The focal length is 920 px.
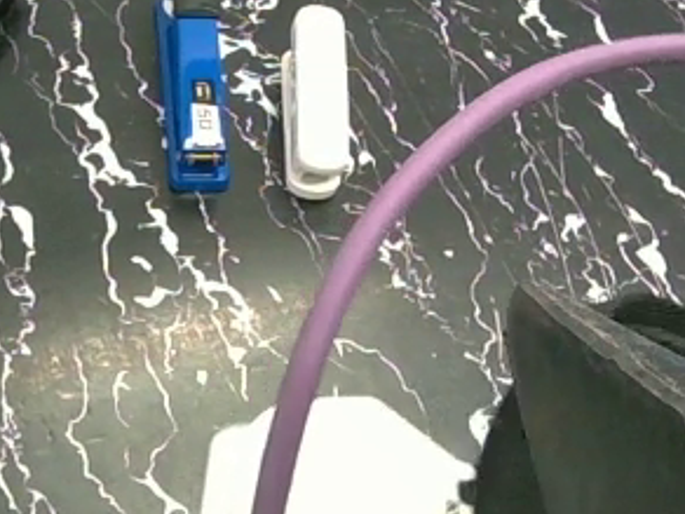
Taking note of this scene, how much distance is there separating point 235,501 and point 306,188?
294mm

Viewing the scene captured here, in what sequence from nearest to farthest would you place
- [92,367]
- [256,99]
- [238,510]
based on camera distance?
[238,510] < [92,367] < [256,99]

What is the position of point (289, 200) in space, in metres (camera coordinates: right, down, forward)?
(-0.030, -0.031, 0.505)

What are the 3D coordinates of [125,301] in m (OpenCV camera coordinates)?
(-0.108, 0.022, 0.449)

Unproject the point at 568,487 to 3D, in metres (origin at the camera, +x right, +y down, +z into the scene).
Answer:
(0.030, 0.030, 0.128)

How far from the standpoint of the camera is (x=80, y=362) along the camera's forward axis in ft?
1.40

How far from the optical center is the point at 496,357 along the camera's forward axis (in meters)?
0.48

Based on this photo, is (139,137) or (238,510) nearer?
(238,510)

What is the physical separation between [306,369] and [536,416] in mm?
56

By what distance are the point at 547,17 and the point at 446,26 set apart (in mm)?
78

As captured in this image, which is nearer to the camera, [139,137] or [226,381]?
[226,381]

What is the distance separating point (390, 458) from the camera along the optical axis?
0.756ft

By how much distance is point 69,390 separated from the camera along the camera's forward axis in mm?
419

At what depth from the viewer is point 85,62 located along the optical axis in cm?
52.3

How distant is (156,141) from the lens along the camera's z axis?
0.51 m

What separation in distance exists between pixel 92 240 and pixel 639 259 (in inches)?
12.03

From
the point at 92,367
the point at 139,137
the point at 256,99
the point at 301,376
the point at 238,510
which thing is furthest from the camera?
the point at 256,99

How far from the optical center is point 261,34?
1.861 ft

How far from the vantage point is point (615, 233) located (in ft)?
1.79

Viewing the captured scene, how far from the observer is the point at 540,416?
0.14 meters

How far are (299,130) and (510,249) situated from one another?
0.14 metres

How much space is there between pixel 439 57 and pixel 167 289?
24.6cm

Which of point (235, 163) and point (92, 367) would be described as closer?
point (92, 367)
